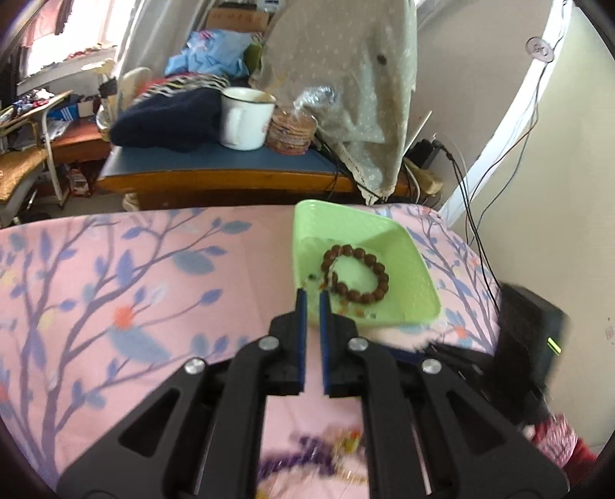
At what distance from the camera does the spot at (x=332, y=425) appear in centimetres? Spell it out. Seventeen centimetres
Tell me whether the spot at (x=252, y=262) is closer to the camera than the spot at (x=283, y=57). Yes
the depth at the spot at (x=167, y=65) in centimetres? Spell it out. Fifty-seven centimetres
